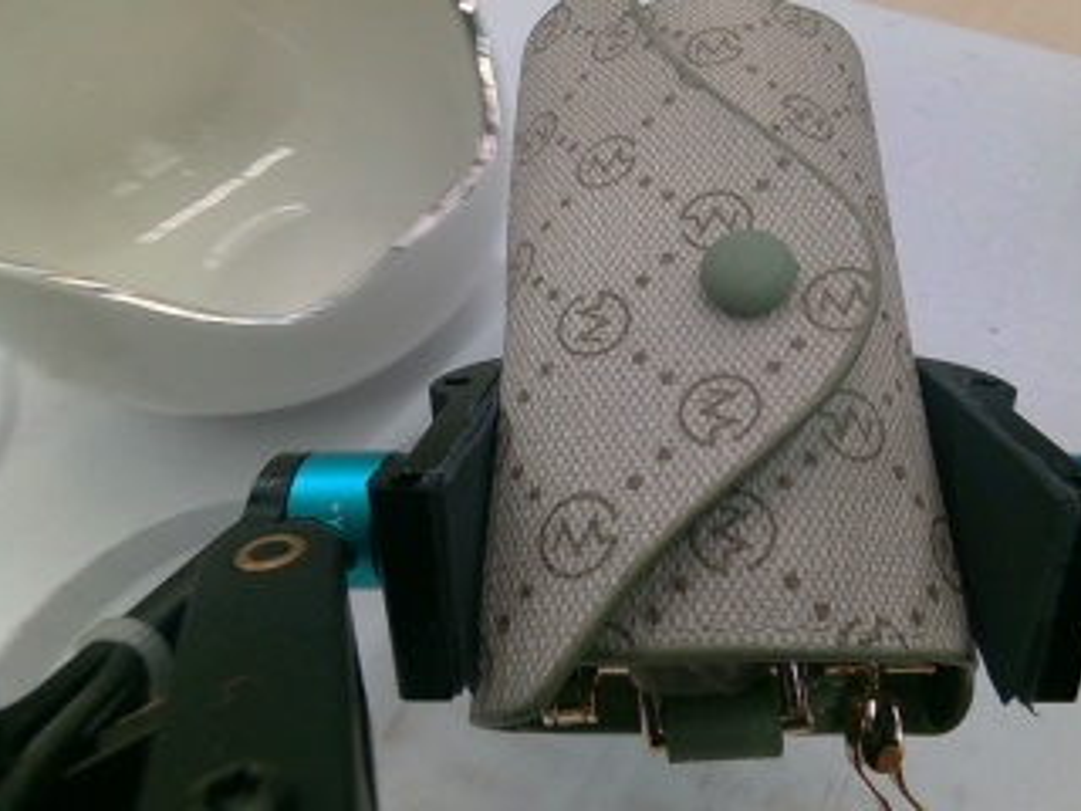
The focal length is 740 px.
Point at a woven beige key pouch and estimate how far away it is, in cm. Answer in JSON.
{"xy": [721, 525], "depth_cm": 7.0}
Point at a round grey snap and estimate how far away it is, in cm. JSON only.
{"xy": [751, 265], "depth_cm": 7.3}
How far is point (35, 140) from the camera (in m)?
0.18
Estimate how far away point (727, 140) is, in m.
0.08
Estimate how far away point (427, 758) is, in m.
0.16
